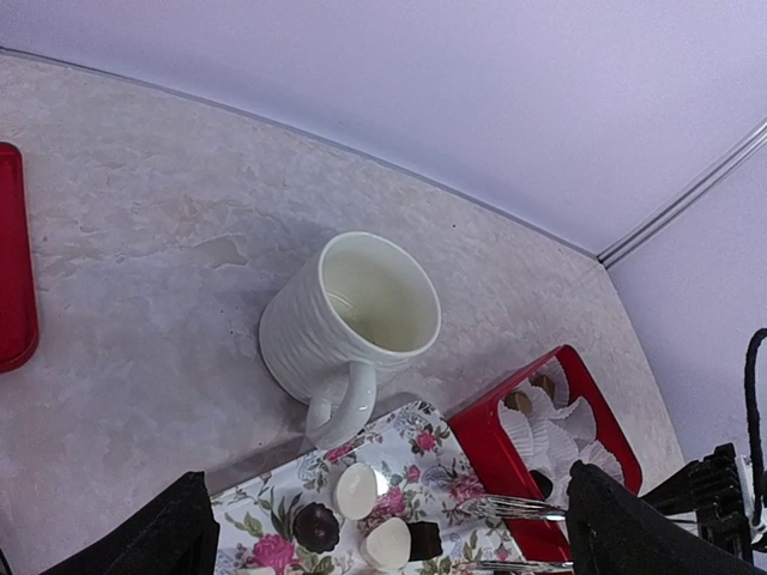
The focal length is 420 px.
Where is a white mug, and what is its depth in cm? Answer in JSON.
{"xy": [357, 314], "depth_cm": 31.1}
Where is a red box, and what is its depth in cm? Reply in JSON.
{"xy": [499, 466], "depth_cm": 28.9}
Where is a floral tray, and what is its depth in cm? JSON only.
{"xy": [411, 448], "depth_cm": 30.1}
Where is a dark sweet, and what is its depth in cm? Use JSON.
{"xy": [315, 524], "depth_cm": 21.1}
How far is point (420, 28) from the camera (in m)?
0.396
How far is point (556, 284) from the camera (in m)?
0.622
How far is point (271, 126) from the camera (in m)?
0.426
